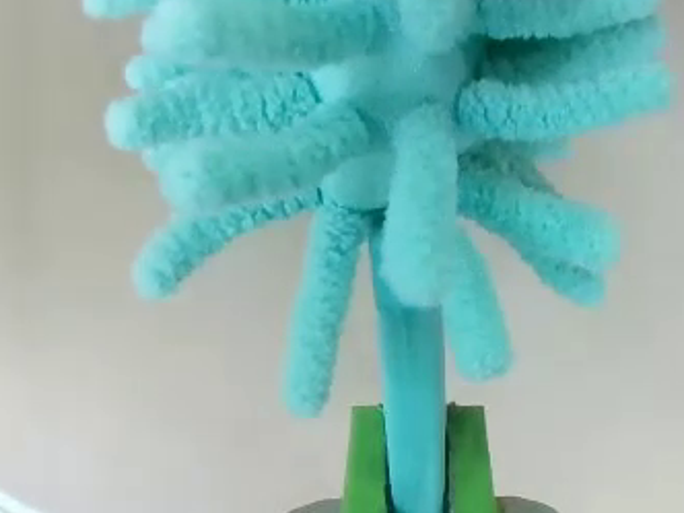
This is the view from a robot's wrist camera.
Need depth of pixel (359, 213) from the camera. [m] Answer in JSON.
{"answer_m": 0.10}
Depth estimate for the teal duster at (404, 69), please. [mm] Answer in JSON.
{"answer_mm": 92}
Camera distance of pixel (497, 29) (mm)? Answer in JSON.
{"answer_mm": 92}
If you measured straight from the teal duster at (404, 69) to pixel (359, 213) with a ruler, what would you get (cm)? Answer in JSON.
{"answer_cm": 2}
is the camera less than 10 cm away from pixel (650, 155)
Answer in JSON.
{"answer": false}
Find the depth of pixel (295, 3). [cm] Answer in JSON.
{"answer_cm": 9}
